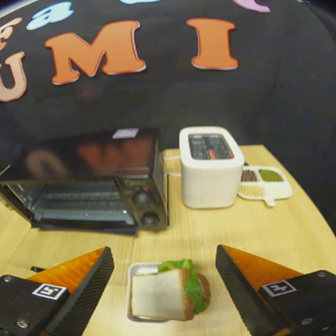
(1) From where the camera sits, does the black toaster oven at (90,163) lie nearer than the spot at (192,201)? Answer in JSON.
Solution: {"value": true}
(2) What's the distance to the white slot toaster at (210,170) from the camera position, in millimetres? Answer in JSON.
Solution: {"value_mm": 363}
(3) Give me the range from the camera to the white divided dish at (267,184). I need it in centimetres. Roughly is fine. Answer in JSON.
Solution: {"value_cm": 47}
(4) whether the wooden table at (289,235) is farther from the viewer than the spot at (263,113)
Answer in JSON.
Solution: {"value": false}
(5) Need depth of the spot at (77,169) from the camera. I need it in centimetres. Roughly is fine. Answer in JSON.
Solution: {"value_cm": 31}
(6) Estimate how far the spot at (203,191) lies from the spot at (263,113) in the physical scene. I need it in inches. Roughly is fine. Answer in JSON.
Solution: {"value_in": 20}
